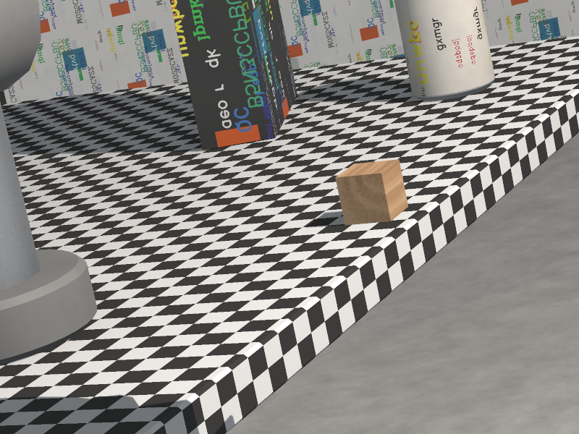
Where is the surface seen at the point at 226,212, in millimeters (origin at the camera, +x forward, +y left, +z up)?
(1397, 42, 3)

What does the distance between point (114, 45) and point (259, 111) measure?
3.01m

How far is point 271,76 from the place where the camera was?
163.5 cm

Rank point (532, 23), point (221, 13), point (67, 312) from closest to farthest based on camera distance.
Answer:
point (67, 312) → point (221, 13) → point (532, 23)

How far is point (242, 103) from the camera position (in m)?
1.60

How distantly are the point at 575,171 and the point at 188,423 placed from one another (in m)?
3.06

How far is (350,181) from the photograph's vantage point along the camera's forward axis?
1287 millimetres

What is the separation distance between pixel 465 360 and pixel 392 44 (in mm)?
1766

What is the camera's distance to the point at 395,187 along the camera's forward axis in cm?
129.5

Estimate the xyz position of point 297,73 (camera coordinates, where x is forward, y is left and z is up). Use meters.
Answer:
(1.870, -0.007, 0.129)

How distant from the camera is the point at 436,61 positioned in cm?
160.7

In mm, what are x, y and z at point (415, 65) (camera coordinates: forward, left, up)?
(1621, -97, 118)

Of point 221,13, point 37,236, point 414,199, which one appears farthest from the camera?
point 221,13

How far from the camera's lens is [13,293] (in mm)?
1155

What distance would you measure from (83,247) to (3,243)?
0.713 ft

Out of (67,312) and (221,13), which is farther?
(221,13)

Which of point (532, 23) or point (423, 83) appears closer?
point (423, 83)

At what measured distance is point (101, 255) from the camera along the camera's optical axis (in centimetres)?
135.0

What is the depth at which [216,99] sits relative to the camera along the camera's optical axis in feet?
5.26

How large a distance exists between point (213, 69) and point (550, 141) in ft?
0.89

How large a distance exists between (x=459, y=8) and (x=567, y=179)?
2406 millimetres

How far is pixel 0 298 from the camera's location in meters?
1.15

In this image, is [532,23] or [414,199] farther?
[532,23]
